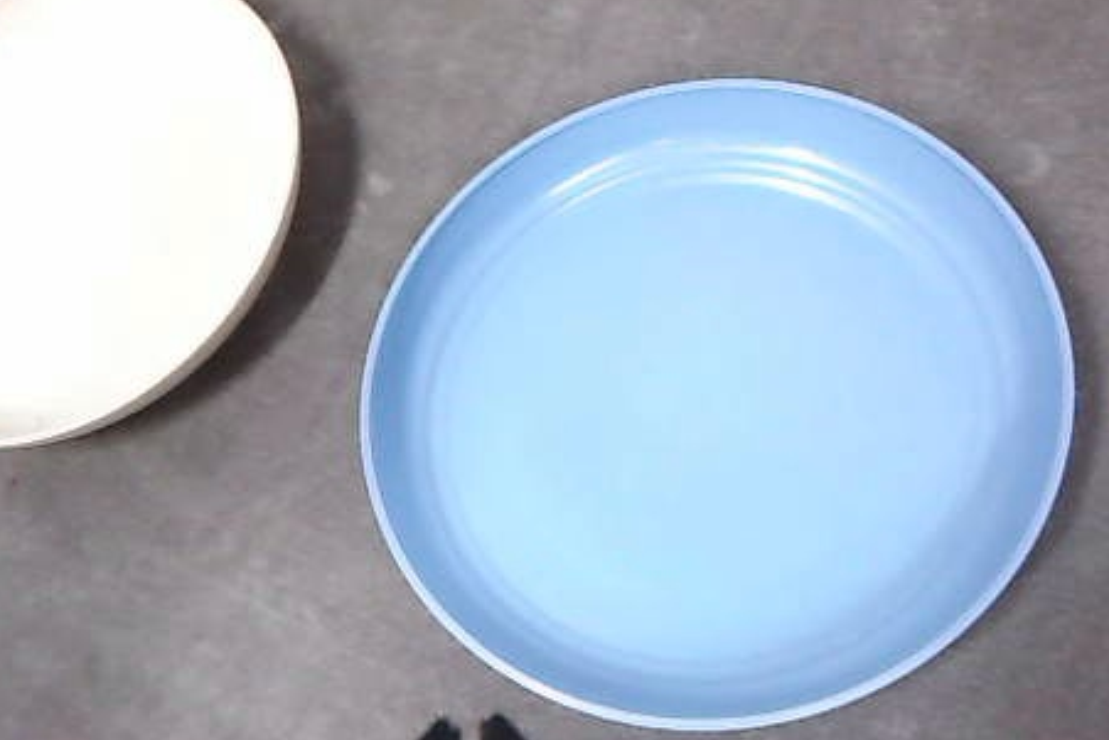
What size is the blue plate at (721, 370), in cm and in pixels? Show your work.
Physical size ~ 20.0 cm
Opposite edges: (362, 405), (1073, 405)
Size in the image = 1073 - 362 = 711 px
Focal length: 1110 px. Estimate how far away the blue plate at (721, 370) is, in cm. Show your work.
Distance = focal length * physical size / size in the image = 1110 * 20.0 / 711 = 31.2 cm
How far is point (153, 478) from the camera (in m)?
0.390
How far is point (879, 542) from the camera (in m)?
0.311
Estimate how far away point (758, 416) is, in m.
0.333
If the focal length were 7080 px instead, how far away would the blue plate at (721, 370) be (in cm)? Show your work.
Distance = focal length * physical size / size in the image = 7080 * 20.0 / 711 = 199.2 cm
